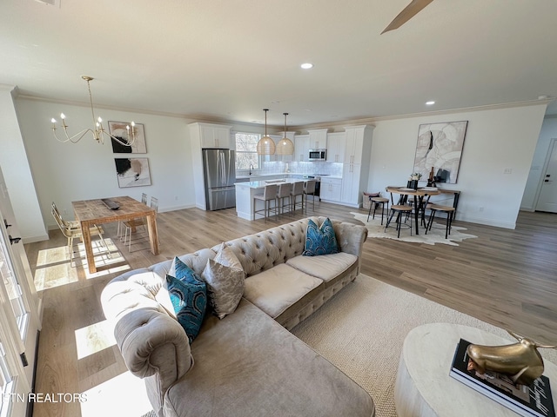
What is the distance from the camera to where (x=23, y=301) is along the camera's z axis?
1844mm

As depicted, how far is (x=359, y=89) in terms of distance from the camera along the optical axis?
3740mm

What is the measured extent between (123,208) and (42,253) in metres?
1.50

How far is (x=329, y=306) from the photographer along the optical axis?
7.82ft

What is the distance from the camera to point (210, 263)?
1.63 meters

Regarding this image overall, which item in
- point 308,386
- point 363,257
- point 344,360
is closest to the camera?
point 308,386

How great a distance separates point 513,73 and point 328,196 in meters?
5.17

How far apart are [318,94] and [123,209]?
3.77 metres

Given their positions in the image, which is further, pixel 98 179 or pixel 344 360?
pixel 98 179

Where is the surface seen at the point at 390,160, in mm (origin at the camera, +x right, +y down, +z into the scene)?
(3226, -1393, 6500)

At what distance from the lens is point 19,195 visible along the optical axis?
390cm

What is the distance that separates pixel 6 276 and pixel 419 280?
13.2 ft

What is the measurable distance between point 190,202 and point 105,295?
5.71m

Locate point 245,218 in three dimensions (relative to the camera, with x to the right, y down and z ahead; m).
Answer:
(-0.81, 0.25, 5.62)

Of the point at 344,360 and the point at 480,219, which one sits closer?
the point at 344,360

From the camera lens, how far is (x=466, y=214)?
18.1ft

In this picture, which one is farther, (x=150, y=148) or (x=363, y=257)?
(x=150, y=148)

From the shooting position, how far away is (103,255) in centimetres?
358

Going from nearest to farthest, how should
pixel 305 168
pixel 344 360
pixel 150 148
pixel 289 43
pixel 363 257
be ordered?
pixel 344 360, pixel 289 43, pixel 363 257, pixel 150 148, pixel 305 168

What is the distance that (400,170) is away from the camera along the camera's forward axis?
634 cm

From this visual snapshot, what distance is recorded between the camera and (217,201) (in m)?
6.45

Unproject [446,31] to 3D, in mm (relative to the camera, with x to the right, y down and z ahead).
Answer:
(1487, -1564, 1990)

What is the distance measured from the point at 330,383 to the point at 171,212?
6093 mm
